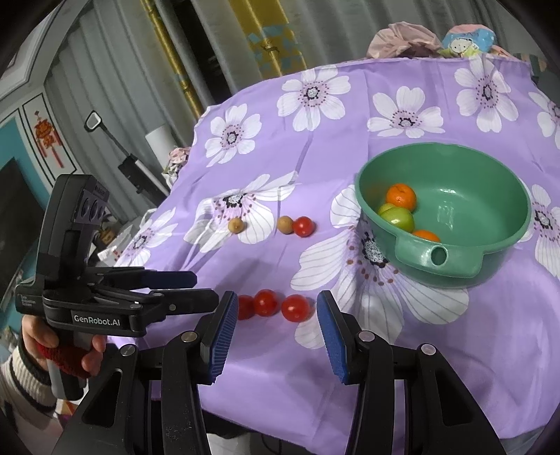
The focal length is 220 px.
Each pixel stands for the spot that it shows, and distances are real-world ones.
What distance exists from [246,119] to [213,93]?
60.0 cm

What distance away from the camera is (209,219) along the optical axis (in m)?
0.40

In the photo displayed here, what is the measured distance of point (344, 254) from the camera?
21.1 centimetres

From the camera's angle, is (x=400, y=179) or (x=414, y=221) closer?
(x=414, y=221)

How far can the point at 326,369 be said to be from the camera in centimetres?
13.4

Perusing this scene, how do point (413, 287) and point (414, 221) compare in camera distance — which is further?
point (414, 221)

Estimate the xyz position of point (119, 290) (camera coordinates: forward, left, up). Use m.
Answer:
(0.117, 0.111, -0.035)

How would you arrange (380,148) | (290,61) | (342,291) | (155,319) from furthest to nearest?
(290,61) → (380,148) → (342,291) → (155,319)

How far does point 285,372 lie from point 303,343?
0.119 feet

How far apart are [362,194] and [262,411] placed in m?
0.23

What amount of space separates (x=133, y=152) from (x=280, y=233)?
174.5 centimetres

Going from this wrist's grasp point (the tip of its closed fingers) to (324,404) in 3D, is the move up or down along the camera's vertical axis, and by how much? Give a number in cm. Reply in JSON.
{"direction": "down", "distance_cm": 7.6}

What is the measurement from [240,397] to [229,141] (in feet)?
2.54

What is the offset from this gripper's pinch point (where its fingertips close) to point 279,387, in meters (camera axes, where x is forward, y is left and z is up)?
(0.007, 0.000, -0.075)

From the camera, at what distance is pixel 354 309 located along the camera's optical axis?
0.523 feet

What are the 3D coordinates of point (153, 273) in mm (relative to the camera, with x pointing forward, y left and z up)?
(190, 127, -34)

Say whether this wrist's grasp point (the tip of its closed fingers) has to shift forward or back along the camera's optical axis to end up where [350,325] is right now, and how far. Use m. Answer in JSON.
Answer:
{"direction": "back", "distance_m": 0.041}

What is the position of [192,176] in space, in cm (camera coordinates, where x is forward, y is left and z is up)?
(71.0, 31.1, 23.0)

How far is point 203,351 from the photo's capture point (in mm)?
67

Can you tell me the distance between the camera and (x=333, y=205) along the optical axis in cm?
30.3

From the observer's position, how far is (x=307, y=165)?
46.2 centimetres

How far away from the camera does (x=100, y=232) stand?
178.8 cm

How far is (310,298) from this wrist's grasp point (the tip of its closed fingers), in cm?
9.8

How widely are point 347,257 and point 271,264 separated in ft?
0.37

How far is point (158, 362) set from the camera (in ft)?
0.20

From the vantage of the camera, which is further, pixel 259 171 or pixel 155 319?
pixel 259 171

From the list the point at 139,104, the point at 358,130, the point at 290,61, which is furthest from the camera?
the point at 139,104
